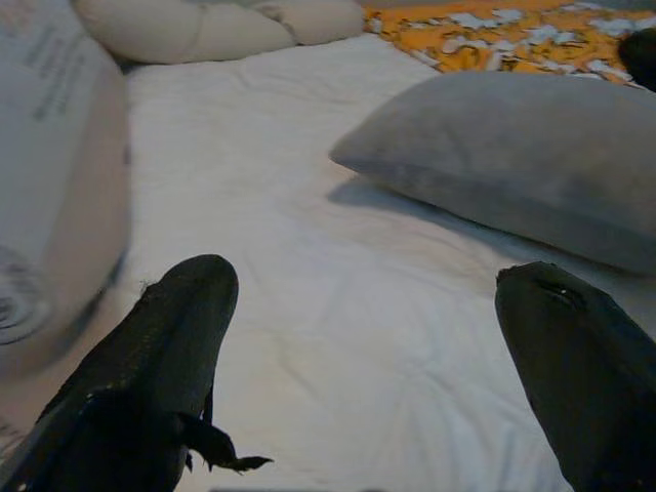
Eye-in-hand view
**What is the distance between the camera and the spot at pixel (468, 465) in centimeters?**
Roughly 30.4 cm.

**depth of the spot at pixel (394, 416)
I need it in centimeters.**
Its depth is about 31.6 cm.

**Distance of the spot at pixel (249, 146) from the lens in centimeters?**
That's 64.1 cm.

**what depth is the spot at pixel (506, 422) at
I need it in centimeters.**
I'd say 32.3 cm.

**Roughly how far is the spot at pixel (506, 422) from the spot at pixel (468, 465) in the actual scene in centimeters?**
Approximately 4.6 cm.

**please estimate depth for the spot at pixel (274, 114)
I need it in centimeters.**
Roughly 73.8 cm.

